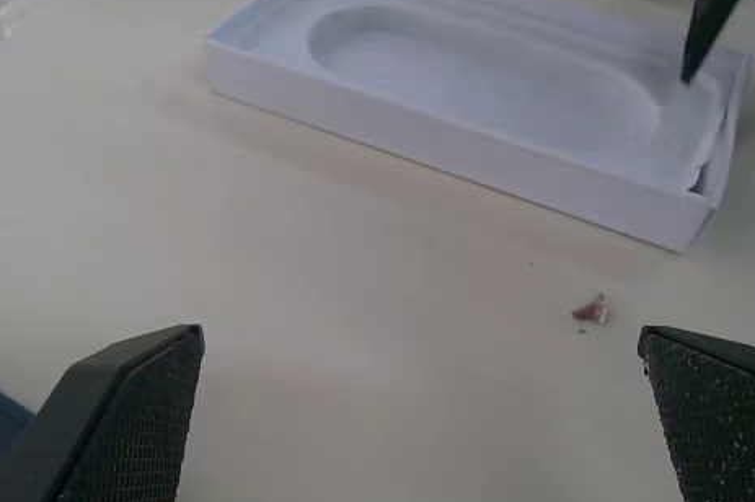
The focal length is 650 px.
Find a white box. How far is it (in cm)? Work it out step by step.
Position in the image: (463, 142)
Edge pixels: (224, 21), (731, 158)
Size in pixels = sqrt((731 - 224)^2 + (158 - 21)^2) = 525 px
Real size ≈ 18.2 cm
Distance from the camera = focal length * real size / size in pixels = 650 * 18.2 / 525 = 22.5 cm
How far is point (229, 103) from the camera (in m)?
0.231
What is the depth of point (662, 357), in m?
0.097
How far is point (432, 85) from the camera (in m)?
0.244
